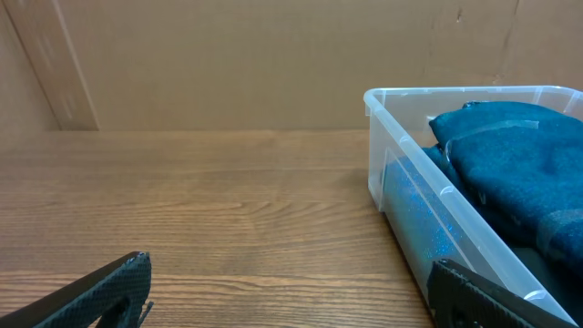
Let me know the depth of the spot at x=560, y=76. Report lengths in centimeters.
57.3 centimeters

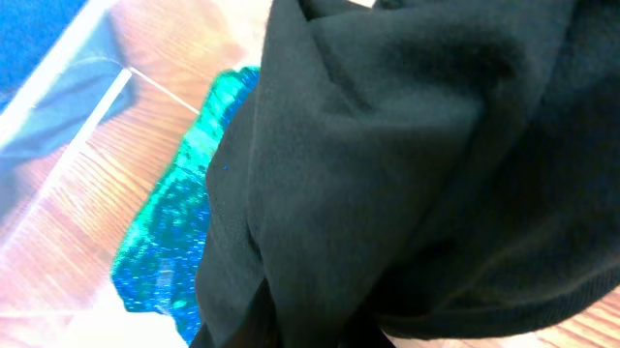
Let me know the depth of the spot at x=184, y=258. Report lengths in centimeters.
22.0 centimeters

